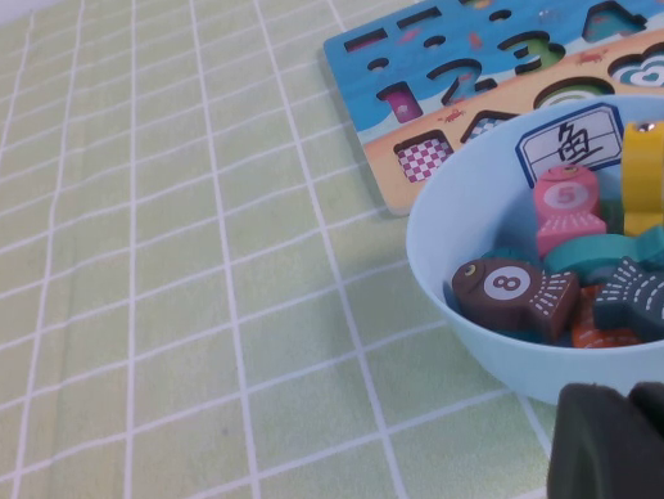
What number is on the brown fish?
The brown fish is marked with the number 8.
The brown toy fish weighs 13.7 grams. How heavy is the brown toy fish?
13.7 grams
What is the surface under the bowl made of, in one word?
Fabric
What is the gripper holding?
The gripper doesn't appear to be holding anything.
How much is the distance from the blue bowl seen at [463, 237] to pixel [217, 215] (cm)?
The distance separating the blue bowl seen at [463, 237] and pixel [217, 215] is roughly 17.5 cm.
